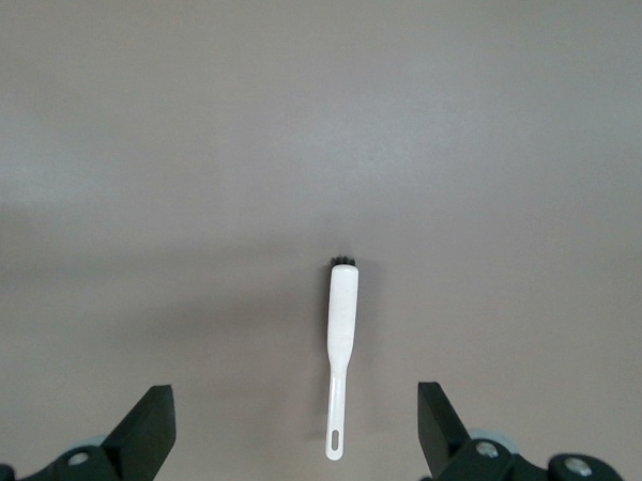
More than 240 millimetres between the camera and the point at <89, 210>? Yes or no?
yes
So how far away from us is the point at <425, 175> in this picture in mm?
612
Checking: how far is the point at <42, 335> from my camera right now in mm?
637
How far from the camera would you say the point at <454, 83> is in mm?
593
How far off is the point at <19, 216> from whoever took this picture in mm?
609
